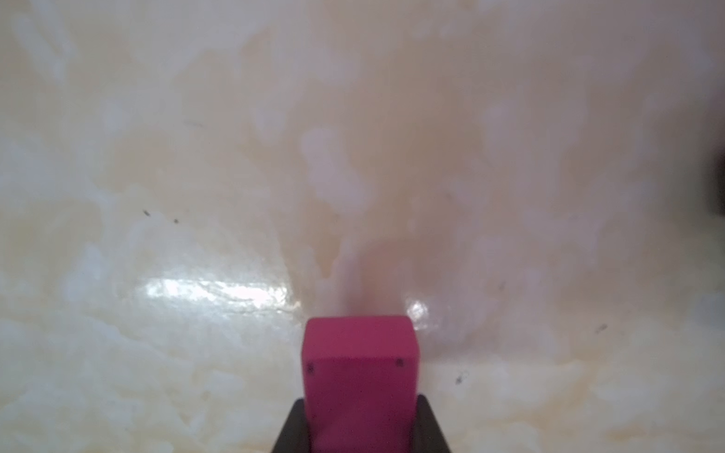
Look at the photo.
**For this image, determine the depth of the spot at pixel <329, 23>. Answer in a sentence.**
Relative to the camera, the spot at pixel <329, 23> sits at a depth of 7.8 centimeters.

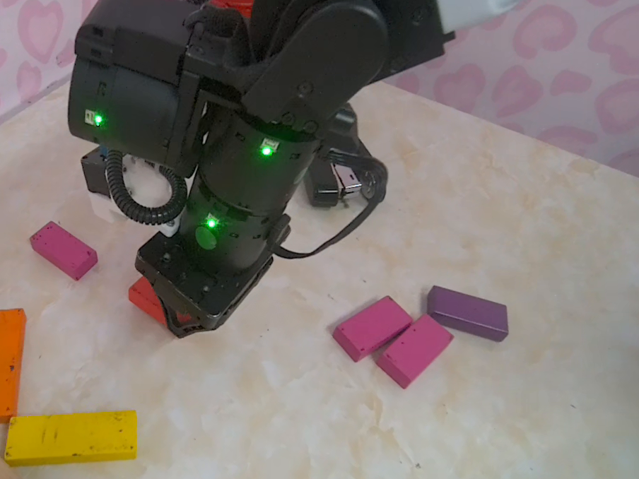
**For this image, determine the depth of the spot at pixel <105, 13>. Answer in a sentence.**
Relative to the camera, the spot at pixel <105, 13> sits at a depth of 20.1 centimeters.

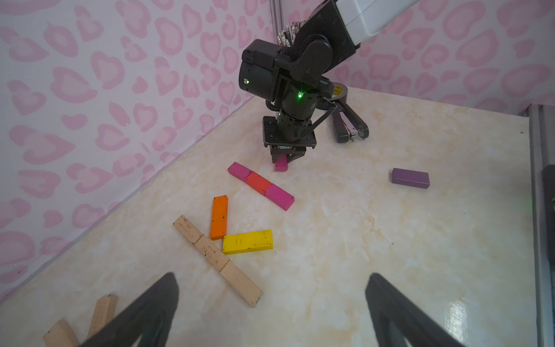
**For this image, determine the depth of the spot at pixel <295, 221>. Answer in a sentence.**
Relative to the camera, the spot at pixel <295, 221> sits at a depth of 37.6 centimeters.

